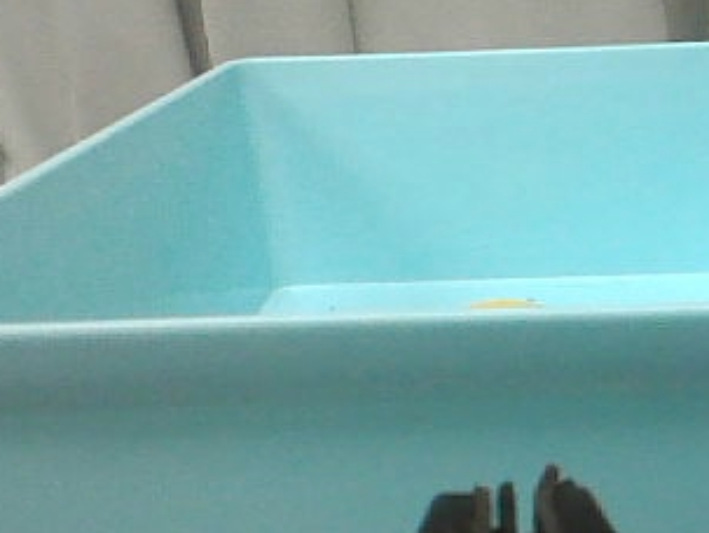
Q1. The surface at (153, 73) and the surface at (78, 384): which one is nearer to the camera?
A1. surface at (78, 384)

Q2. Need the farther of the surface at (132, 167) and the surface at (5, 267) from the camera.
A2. surface at (132, 167)

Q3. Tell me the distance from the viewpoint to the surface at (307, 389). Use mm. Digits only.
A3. 190

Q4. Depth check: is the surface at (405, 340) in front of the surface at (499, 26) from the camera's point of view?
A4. Yes

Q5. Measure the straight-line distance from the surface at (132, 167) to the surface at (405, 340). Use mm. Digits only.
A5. 202

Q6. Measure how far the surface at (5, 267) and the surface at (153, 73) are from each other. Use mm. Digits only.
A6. 426

